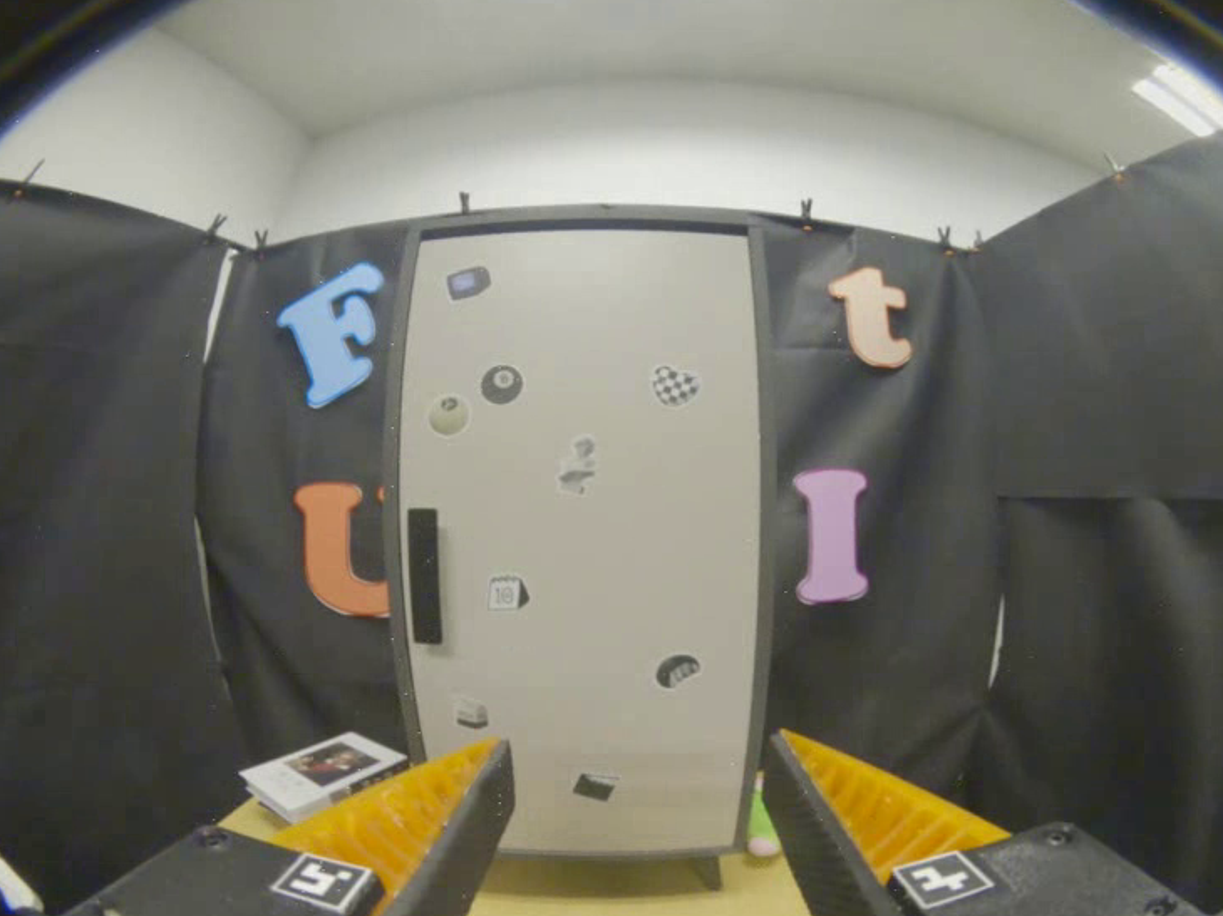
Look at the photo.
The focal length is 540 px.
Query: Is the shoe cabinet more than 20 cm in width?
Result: yes
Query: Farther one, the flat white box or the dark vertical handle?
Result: Looks like the flat white box.
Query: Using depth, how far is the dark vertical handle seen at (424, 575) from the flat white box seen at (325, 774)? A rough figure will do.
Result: 52 cm
